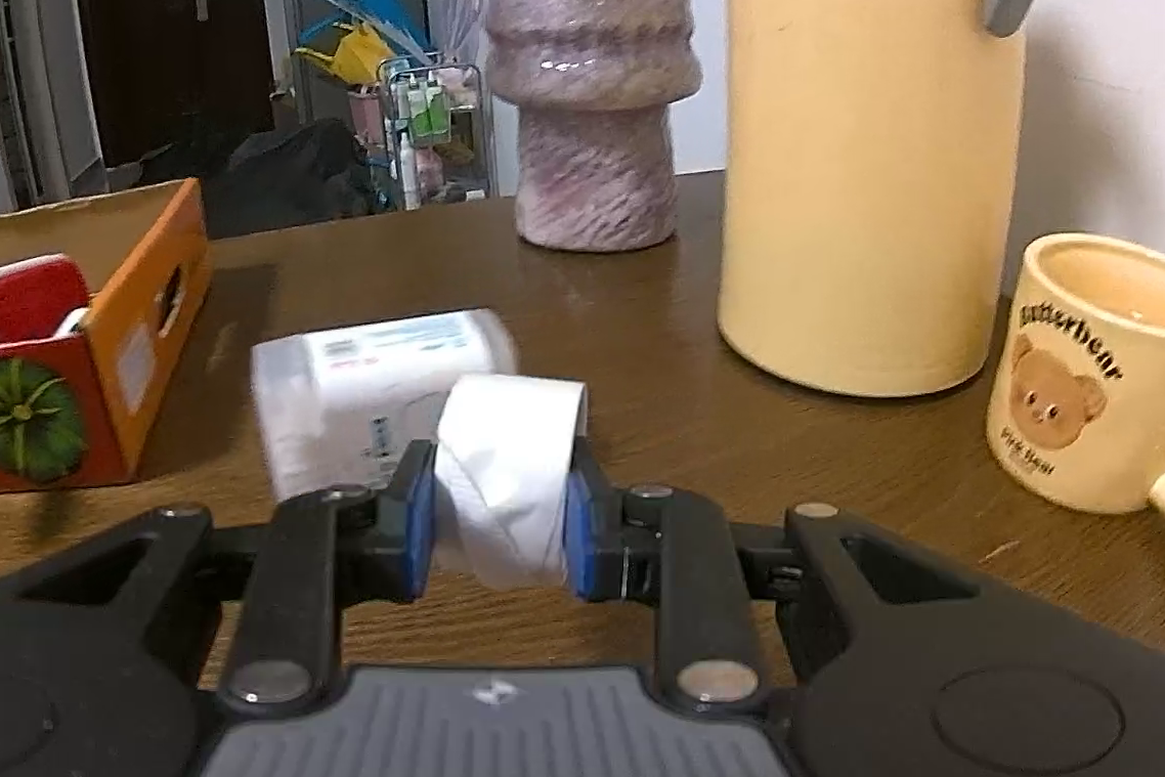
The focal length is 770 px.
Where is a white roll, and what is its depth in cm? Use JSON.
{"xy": [509, 475], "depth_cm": 12.6}
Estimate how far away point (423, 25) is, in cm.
285.3
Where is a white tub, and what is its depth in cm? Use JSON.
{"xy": [384, 390], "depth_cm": 23.4}
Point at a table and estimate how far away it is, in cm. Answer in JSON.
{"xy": [702, 439], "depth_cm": 29.2}
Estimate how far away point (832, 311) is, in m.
0.296
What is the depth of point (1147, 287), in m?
0.238
